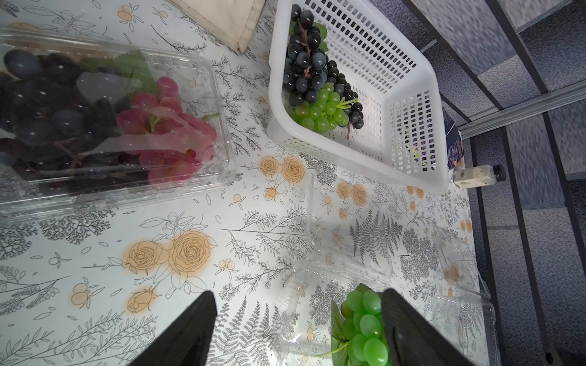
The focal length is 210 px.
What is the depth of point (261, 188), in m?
0.29
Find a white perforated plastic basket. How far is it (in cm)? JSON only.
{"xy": [395, 151], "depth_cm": 43.2}
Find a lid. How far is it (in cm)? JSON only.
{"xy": [497, 168], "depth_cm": 53.6}
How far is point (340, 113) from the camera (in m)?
0.32
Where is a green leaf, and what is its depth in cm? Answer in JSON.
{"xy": [338, 319], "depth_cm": 23.1}
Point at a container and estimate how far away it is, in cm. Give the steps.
Position in the image: (349, 229)
Endpoints: (344, 256), (360, 181)
Size in the image = √((360 - 344)² + (256 - 181)²) = 77 px
Real size ≈ 13.3 cm
Depth = focal length × real size / size in the image = 210 × 13.3 / 77 = 36.3 cm
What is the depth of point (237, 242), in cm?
25.6
